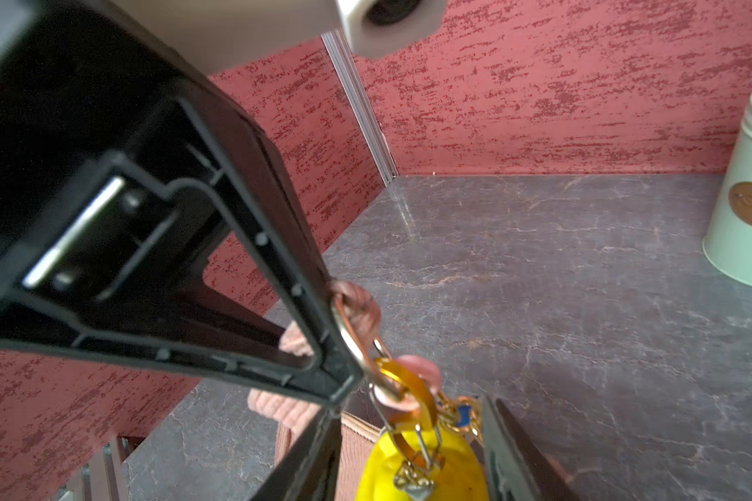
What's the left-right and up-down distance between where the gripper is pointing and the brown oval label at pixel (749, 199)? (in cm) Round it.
The alignment correction needed for the brown oval label at pixel (749, 199) in the end effector's frame is 30 cm to the right and 1 cm up.
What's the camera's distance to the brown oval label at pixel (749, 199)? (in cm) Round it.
The camera sees the brown oval label at pixel (749, 199) at a depth of 25 cm.
